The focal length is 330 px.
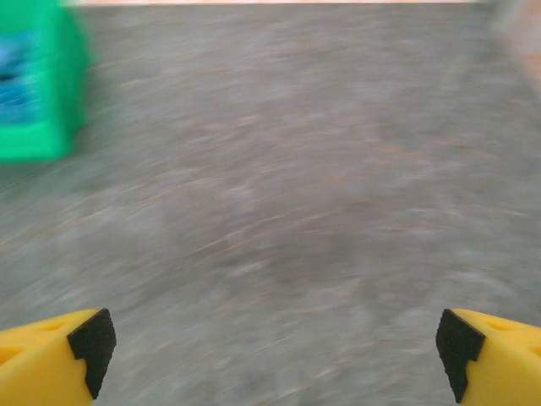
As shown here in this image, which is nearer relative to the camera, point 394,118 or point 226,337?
point 226,337

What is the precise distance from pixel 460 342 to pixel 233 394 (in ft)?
0.584

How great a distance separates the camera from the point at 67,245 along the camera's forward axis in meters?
0.262

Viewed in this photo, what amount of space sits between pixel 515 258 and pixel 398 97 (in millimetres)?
198

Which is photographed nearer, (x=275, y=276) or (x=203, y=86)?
(x=275, y=276)

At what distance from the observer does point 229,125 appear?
0.333 meters

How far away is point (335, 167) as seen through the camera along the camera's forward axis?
12.33 inches

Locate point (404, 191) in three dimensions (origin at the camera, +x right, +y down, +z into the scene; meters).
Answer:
(0.120, -0.008, 0.304)

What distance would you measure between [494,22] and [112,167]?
0.530 meters

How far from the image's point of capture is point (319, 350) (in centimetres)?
23.3

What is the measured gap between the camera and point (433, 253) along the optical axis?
27.4cm

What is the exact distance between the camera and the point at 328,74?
0.380m

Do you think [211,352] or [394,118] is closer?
[211,352]

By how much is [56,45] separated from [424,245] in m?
0.360

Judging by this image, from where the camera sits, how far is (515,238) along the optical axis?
11.21 inches

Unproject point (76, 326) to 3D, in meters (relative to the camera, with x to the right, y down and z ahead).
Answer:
(-0.047, 0.030, 0.078)

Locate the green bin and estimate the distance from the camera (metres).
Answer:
(38, 85), 0.251 metres

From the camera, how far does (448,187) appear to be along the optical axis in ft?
1.013
